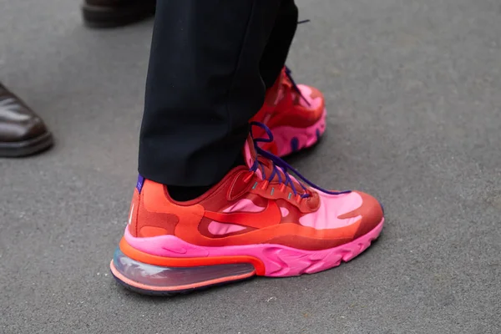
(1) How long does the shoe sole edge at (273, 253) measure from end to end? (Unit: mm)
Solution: around 289 millimetres
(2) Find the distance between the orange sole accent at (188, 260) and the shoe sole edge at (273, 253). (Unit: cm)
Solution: around 9.6 centimetres
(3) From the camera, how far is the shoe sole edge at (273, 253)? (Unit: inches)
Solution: around 37.4 inches
